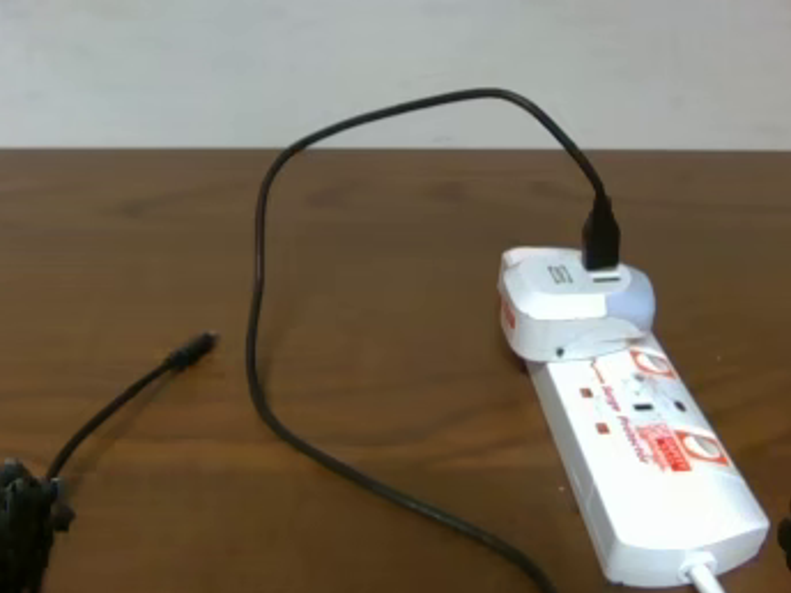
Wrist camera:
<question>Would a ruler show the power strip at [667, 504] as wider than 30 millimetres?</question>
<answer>yes</answer>
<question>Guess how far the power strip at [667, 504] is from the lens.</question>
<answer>274 millimetres or so.</answer>
